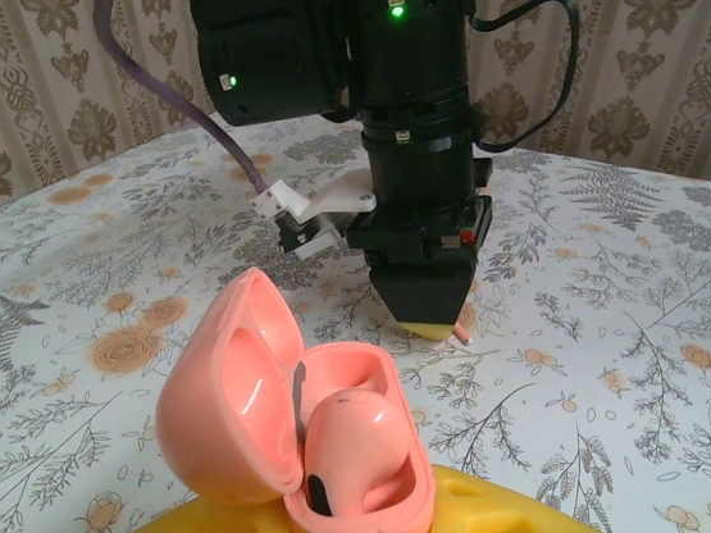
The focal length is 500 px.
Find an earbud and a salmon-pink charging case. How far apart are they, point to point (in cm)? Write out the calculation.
Earbud: pixel (360, 436), depth ≈ 6.7 cm
Salmon-pink charging case: pixel (226, 410), depth ≈ 5.6 cm
Difference across the image ≈ 1.6 cm
Depth difference = 6.7 − 5.6 = 1.1 cm
Straight-line distance = √(difference across the image² + depth difference²) = √(1.6² + 1.1²) = 1.9 cm
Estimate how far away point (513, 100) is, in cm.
63.7
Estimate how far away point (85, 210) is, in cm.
48.1
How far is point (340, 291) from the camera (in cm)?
37.8
